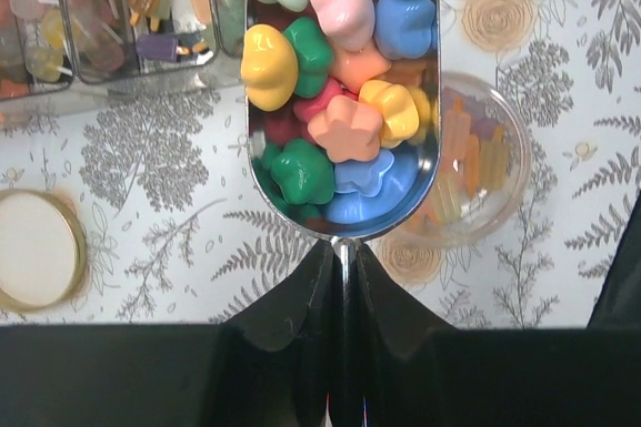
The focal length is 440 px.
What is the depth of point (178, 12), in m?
0.272
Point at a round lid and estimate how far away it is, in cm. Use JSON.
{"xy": [33, 250], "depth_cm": 30.0}
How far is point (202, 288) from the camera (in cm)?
28.8
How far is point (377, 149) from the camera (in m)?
0.130
